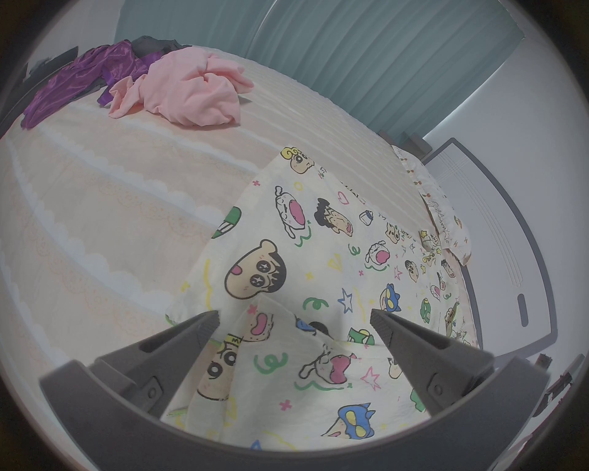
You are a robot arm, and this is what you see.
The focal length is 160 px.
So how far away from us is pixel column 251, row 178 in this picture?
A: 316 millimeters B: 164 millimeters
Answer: B
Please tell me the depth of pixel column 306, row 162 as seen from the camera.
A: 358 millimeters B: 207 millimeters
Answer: B
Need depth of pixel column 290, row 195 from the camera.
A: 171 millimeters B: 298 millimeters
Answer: A
